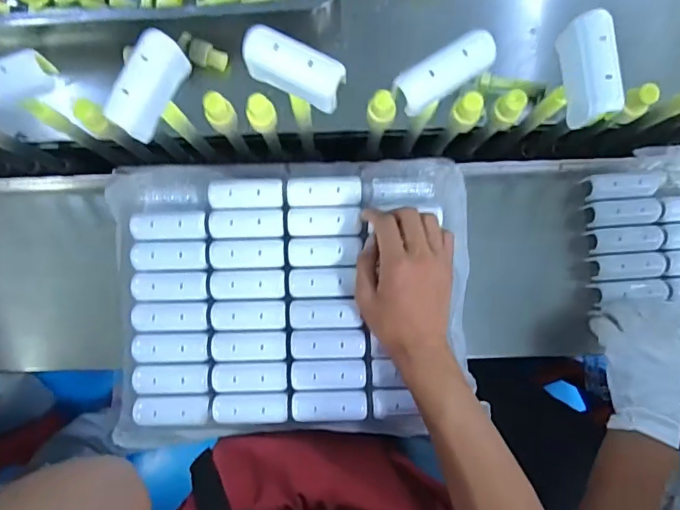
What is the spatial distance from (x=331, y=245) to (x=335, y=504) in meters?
0.245

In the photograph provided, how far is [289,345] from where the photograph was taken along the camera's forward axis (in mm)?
508

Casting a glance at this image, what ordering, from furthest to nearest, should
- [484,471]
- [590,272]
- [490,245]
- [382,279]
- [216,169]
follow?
[490,245]
[590,272]
[216,169]
[382,279]
[484,471]

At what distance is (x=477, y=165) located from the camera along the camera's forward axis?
2.137ft

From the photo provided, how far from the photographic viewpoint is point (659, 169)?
2.087ft

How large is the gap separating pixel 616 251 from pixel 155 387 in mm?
535

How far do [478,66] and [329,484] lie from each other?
0.359 meters

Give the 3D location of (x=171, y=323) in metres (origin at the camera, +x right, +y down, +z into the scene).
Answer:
(-0.171, 0.071, 0.500)

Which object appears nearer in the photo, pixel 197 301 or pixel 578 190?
pixel 197 301

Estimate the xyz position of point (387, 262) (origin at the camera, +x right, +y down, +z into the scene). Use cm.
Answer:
(4.3, 0.8, 45.6)

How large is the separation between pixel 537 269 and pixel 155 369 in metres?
0.479

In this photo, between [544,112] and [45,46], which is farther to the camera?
[45,46]

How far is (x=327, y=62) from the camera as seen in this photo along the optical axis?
1.262 feet

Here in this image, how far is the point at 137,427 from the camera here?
0.496m

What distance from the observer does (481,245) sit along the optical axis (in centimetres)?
67.9

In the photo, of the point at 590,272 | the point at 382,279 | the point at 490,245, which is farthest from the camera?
the point at 490,245

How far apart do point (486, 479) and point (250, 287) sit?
282mm

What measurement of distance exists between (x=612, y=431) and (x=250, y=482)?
36.1cm

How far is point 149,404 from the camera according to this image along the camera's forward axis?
0.497 meters

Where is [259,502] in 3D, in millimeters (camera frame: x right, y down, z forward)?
(-70, 217, 419)

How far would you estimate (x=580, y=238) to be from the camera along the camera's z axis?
621 millimetres

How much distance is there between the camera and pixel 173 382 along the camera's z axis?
49.5cm

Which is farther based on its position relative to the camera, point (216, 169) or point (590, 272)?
point (590, 272)
